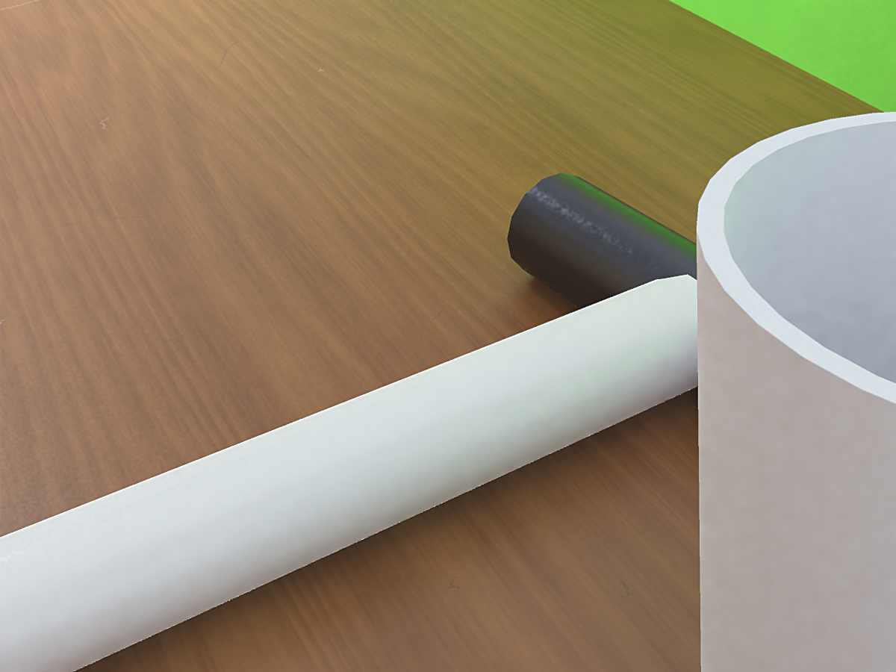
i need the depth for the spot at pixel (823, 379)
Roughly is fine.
12 centimetres
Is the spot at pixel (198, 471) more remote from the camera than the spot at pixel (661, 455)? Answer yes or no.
No
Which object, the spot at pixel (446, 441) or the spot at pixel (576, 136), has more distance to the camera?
The spot at pixel (576, 136)
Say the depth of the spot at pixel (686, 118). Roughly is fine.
41 centimetres
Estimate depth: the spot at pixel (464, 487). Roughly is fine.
24 centimetres
